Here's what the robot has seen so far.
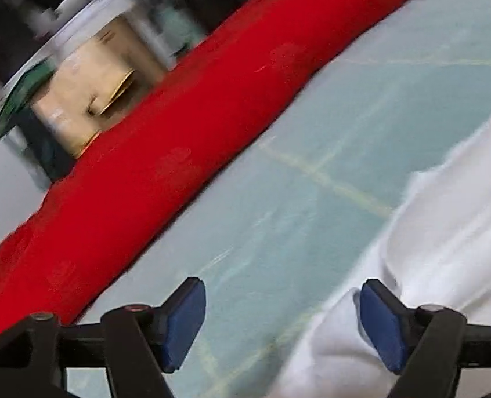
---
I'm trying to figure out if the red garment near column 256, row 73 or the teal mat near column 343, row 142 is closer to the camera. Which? The teal mat
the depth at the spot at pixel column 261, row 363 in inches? 10.0 in
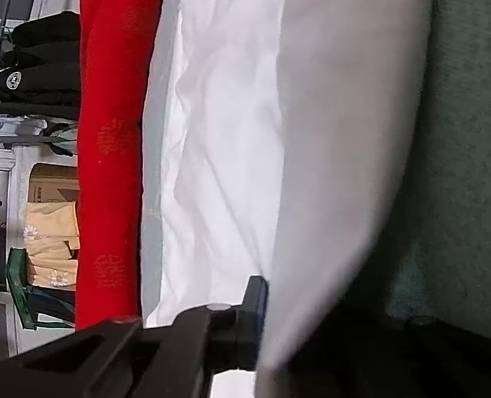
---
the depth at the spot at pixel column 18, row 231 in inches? 81.1 in
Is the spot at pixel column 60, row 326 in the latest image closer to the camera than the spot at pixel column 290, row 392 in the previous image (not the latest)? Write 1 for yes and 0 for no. 0
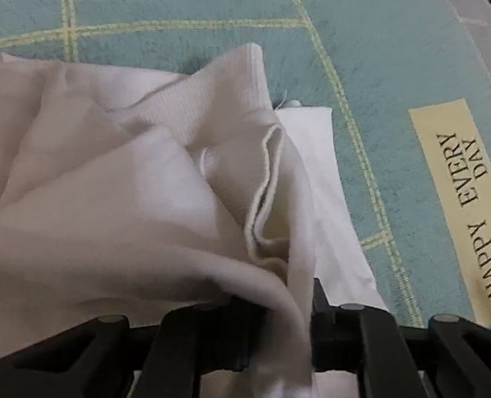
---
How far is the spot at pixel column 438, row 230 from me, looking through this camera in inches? 10.3 in
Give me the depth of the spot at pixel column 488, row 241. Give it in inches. 11.0 in
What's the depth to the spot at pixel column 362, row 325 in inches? 3.7 in
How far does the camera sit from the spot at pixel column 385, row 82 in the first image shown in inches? 16.4 in
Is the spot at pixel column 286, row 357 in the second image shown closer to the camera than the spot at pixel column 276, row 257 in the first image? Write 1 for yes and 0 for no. 1
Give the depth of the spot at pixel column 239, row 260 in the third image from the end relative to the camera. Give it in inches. 14.4 in
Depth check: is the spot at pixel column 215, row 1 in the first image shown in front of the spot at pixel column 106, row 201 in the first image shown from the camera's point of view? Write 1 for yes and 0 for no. 0
